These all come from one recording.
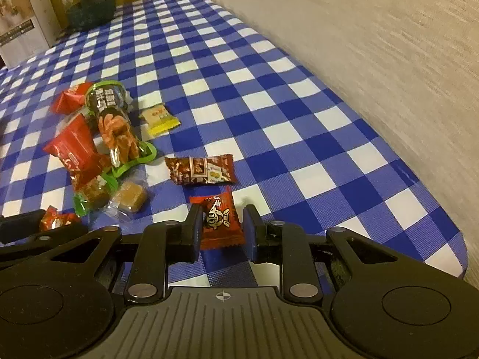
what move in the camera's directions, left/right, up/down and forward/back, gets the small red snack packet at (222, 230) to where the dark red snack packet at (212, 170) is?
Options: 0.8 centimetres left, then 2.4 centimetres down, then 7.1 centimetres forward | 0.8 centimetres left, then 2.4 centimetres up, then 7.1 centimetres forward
0.8 centimetres left, then 2.4 centimetres up, then 7.1 centimetres forward
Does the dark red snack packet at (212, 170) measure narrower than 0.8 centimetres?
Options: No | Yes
No
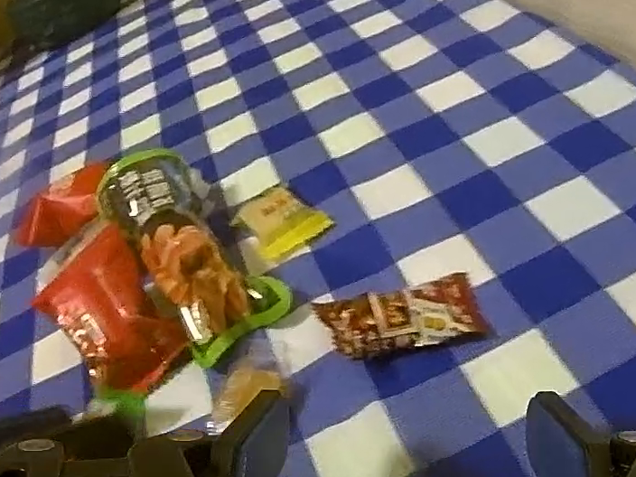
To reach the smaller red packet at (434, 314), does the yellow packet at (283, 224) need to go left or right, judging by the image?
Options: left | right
right
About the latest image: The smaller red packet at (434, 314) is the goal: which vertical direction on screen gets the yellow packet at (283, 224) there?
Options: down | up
down
